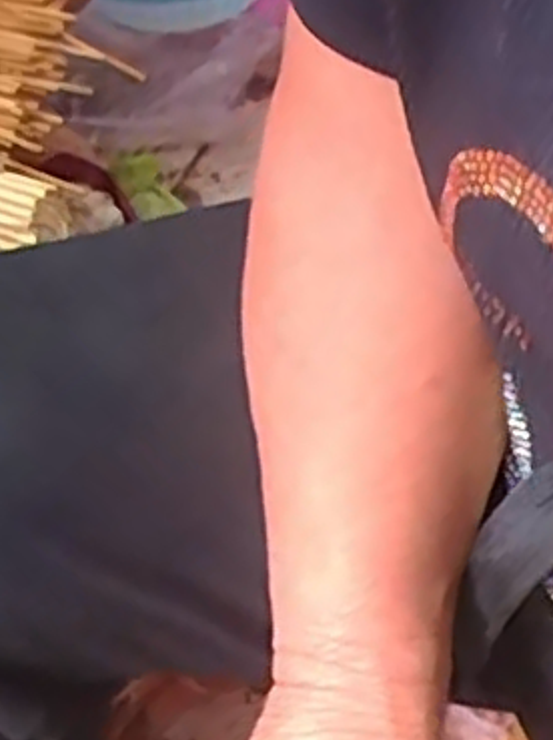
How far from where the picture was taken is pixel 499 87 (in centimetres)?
23.6

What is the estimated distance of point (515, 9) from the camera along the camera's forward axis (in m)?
0.228

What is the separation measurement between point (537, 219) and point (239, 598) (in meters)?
0.181

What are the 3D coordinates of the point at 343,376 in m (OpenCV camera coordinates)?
(0.019, 0.002, 0.322)

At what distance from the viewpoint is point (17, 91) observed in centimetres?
60.6

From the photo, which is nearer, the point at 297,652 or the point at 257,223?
the point at 297,652

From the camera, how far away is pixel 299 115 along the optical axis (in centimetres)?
34.9

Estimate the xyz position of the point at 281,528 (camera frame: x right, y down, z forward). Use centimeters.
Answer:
(0.1, 4.5, 32.4)

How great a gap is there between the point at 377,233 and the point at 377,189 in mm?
13

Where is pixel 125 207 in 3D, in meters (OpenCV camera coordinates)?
(-0.094, -0.101, 0.708)

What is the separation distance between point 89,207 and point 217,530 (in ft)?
1.201

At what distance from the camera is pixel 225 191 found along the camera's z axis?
0.968 m

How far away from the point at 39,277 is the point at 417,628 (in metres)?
0.174

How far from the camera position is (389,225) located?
1.061 ft

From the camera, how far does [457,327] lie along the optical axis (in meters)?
0.322

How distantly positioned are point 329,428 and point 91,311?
100 mm

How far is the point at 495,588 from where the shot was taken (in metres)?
0.312

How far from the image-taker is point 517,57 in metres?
0.229

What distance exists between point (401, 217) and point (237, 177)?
66.0 cm
